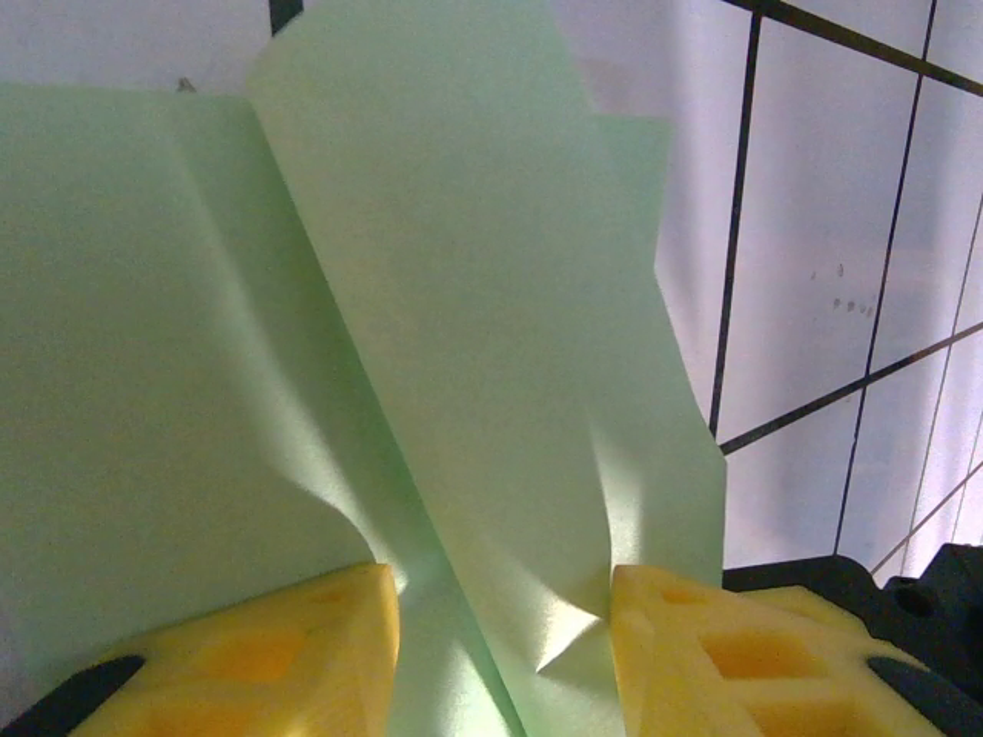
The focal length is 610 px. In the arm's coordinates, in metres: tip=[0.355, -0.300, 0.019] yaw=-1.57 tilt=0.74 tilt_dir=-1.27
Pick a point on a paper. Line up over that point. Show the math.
Paper: pixel (460, 307)
Where the gripper would land: (485, 584)
Gap right in the picture ~ -0.003 m
Gap up in the picture ~ 0.044 m
Picture right, in the arm's axes = (cos(yaw), sin(yaw)) = (cos(-1.57), sin(-1.57)) = (0.001, -1.000)
Picture up, in the arm's axes = (-sin(yaw), cos(yaw)) = (1.000, 0.001)
Move = gap right * picture right + gap up * picture up = -0.003 * (0.001, -1.000) + 0.044 * (1.000, 0.001) = (0.044, 0.003) m
New position = tip + move = (0.355, -0.300) + (0.044, 0.003) = (0.399, -0.297) m
Distance to move = sqrt(0.044**2 + 0.003**2) = 0.044 m
Already lined up (within 0.02 m)? 0.044 >= 0.02, so no
